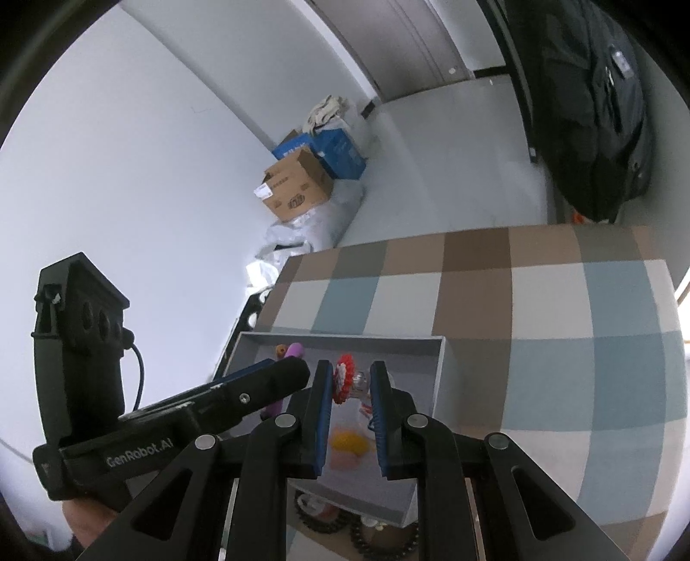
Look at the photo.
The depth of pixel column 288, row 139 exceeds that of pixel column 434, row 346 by 42.1 in.
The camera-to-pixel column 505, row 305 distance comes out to 6.9 in.
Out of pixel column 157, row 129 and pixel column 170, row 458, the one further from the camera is pixel column 157, row 129.
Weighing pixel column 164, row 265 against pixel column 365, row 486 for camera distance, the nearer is pixel column 365, row 486.
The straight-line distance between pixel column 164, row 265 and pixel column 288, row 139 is 35.7 in.
